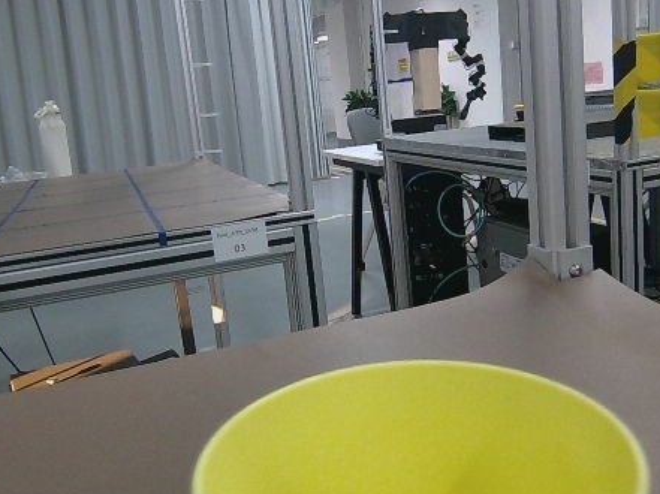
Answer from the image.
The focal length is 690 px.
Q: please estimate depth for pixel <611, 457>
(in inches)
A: About 5.8 in
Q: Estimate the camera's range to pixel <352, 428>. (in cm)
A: About 17.5 cm
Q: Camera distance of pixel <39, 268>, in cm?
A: About 95.4 cm
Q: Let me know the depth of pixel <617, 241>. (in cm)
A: About 131.4 cm
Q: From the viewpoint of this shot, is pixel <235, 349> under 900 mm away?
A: Yes
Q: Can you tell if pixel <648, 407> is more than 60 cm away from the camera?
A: No
